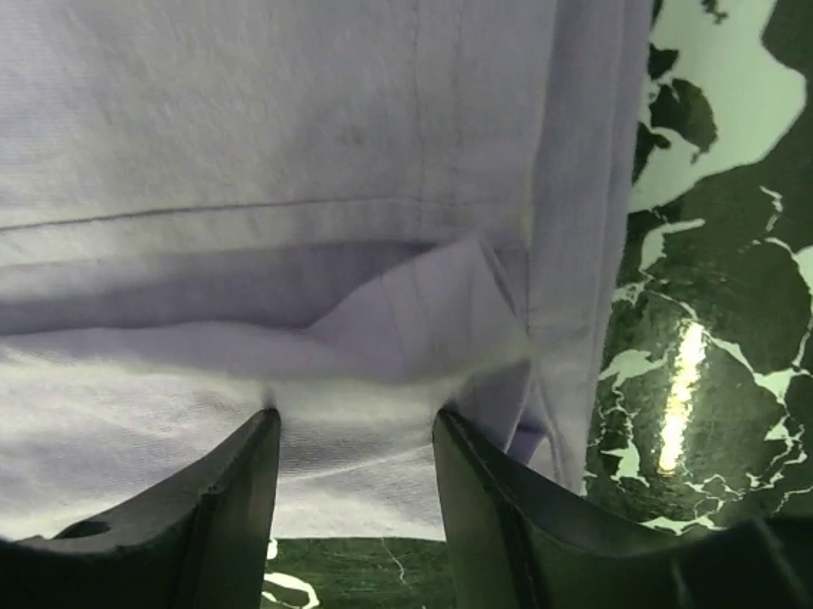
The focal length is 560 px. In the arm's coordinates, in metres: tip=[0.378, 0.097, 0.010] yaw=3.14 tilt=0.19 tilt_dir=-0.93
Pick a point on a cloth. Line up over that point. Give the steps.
Cloth: pixel (186, 216)
Where the gripper would land: (355, 424)
Offset right in the picture ~ -0.033 m
Offset up in the picture ~ 0.059 m
Picture right, in the arm's axes = (cos(yaw), sin(yaw)) = (cos(3.14), sin(3.14)) = (-1.000, 0.002)
Picture up, in the arm's axes = (-sin(yaw), cos(yaw)) = (-0.002, -1.000)
Move = offset right * picture right + offset up * picture up = -0.033 * (-1.000, 0.002) + 0.059 * (-0.002, -1.000) = (0.033, -0.059) m
New position = tip + move = (0.378, 0.097) + (0.033, -0.059) = (0.411, 0.038) m
Distance to move = sqrt(0.033**2 + (-0.059)**2) = 0.068 m
Lined up before the move (within 0.02 m)? 0.068 >= 0.02, so no
